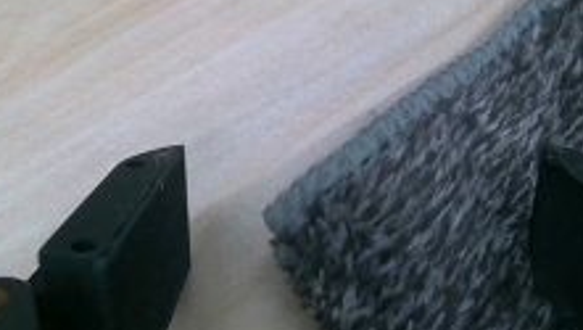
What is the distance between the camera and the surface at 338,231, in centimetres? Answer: about 9.0 cm
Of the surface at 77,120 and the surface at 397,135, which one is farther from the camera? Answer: the surface at 77,120
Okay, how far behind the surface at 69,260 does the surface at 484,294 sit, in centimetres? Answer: about 2.3 cm
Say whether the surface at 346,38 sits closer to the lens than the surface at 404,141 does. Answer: no
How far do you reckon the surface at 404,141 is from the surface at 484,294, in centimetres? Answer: about 2.8 cm
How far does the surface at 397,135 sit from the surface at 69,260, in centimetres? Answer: about 5.5 cm
